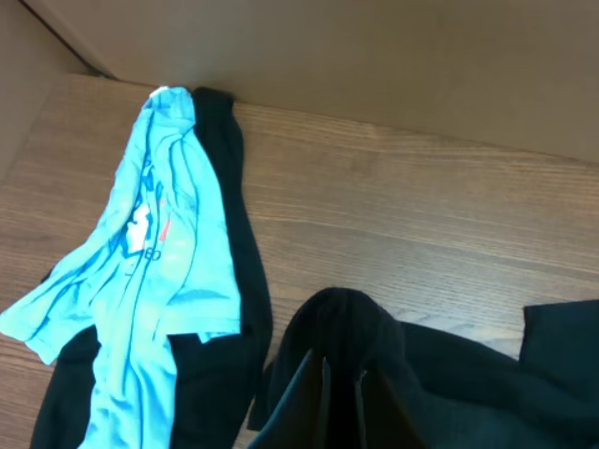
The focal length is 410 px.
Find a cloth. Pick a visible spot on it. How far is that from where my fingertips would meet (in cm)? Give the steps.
Where the fingertips would meet: at (343, 369), depth ≈ 9.5 cm
Cloth: at (141, 284), depth ≈ 46.1 cm
Forward = object depth - fingertip depth = 46.1 - 9.5 = 36.6 cm
Right of the fingertips ≈ -23.4 cm
Down from the fingertips ≈ 3.4 cm
Total distance = √(forward² + right² + down²) = √(36.6² + (-23.4)² + 3.4²) = 43.6 cm
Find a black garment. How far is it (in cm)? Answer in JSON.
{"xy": [219, 366], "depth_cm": 45.4}
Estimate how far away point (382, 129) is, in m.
0.59
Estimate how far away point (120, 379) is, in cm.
42.9
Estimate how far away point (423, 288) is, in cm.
50.7
